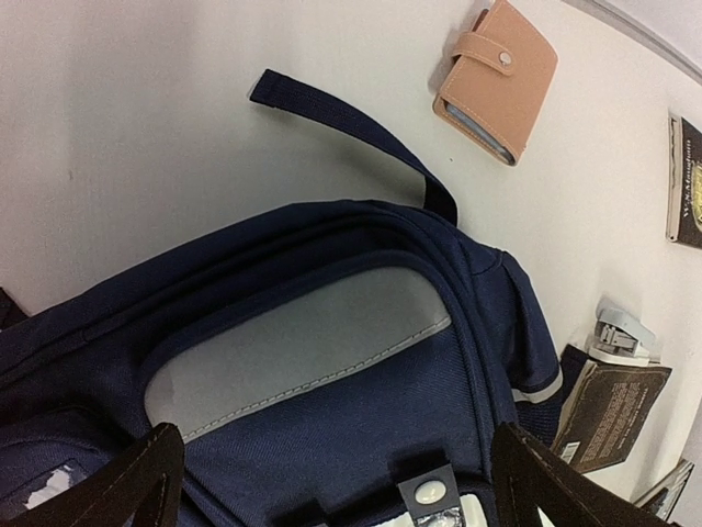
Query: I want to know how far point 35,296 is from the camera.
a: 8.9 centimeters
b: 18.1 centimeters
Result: b
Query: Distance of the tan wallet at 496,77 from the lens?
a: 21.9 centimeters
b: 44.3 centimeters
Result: a
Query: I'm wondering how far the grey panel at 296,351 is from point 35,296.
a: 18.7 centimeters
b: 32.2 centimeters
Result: a
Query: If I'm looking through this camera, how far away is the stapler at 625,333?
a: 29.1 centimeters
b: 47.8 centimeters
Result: a
